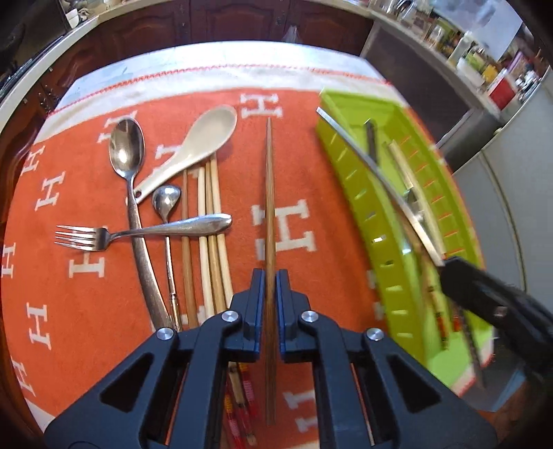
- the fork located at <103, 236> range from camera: 14 cm
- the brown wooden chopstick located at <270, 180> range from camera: 16 cm
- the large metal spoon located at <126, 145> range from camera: 16 cm
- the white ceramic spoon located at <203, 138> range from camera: 17 cm
